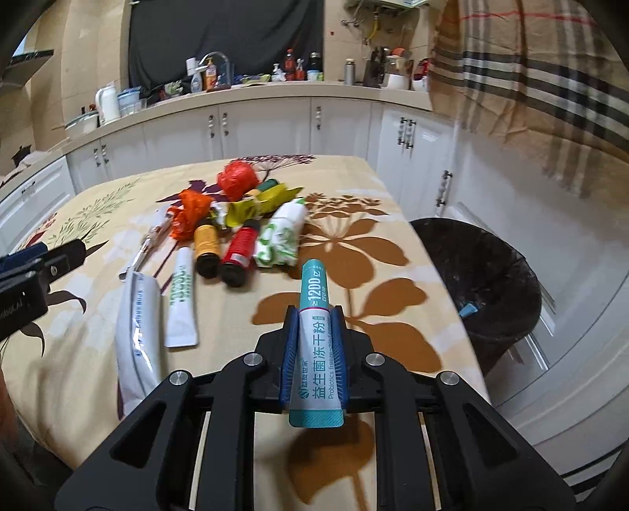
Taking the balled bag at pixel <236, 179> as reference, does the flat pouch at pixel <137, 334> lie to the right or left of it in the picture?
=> left
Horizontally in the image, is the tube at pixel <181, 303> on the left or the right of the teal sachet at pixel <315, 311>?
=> left
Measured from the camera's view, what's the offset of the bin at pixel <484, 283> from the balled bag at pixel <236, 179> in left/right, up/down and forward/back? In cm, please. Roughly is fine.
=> 44 cm to the right; 15 cm down; 13 cm forward
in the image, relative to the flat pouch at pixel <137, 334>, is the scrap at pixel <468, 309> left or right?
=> right
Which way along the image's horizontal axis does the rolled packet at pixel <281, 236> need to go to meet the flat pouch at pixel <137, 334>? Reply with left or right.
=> left
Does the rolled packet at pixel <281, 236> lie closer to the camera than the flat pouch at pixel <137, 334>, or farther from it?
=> farther
